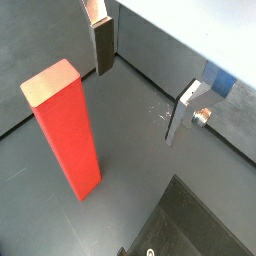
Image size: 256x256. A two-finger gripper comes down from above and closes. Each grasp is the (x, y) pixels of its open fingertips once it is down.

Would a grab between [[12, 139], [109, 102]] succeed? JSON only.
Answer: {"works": true}

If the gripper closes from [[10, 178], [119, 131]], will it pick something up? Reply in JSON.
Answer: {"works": false, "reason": "slips"}

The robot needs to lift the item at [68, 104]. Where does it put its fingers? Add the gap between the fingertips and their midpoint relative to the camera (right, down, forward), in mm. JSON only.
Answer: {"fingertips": [[27, 127], [94, 99]], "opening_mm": 63, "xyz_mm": [-59, -12, 148]}

